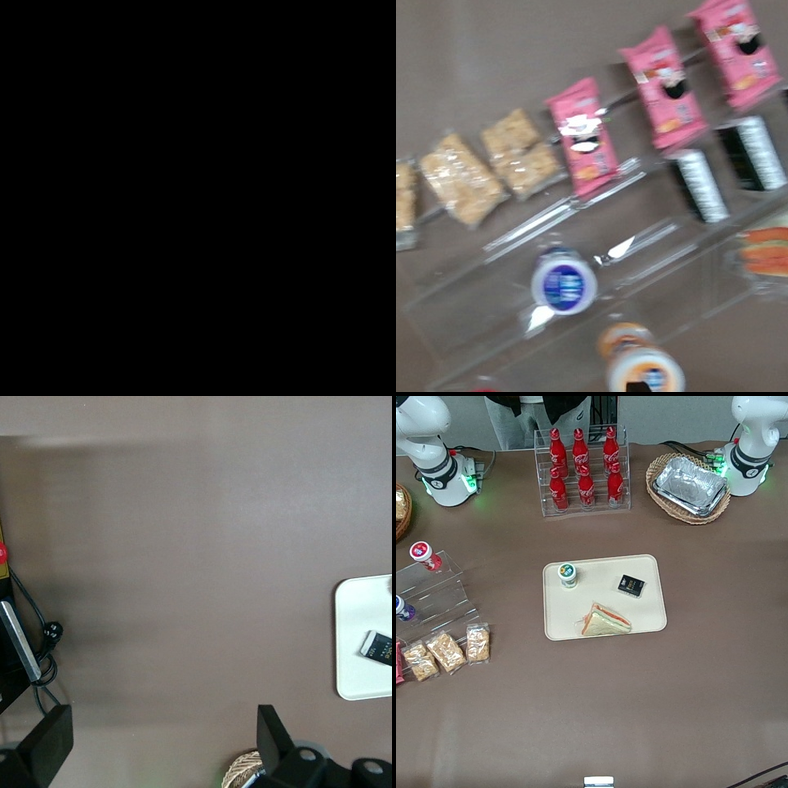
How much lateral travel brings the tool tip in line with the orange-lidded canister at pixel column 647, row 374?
right: 0.101 metres
